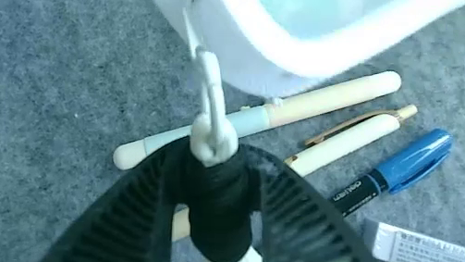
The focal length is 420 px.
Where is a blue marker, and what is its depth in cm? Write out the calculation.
Position in the image: (407, 167)
Opposite edges: (385, 160), (404, 189)
Size in the image = √((404 − 385)² + (189 − 160)²) = 35 px
Physical size ≈ 1.7 cm
Depth = focal length × physical size ÷ size in the image = 420 × 1.7 ÷ 35 = 20.4 cm
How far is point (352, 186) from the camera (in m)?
0.192
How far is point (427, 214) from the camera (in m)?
0.200
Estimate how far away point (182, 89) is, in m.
0.203
